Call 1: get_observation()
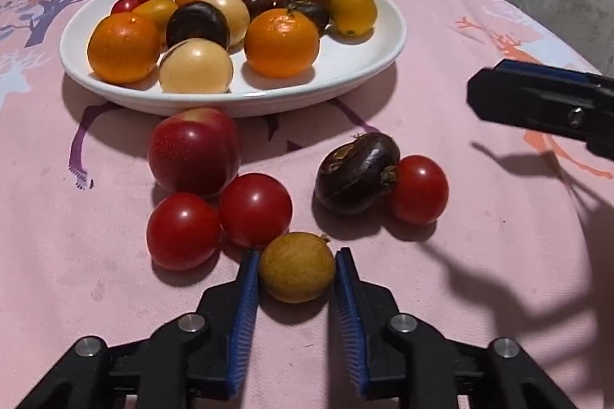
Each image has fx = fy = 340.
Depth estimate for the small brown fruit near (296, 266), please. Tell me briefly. About 10.8 cm.
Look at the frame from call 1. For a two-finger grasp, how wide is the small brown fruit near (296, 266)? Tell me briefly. 2.6 cm wide.
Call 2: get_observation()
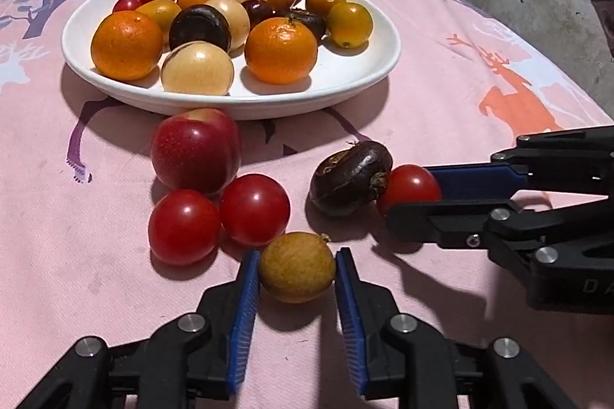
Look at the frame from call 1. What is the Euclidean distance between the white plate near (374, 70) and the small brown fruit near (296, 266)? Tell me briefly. Looks like 11.5 cm.
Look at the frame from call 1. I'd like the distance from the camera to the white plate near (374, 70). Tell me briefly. 17.3 cm or so.
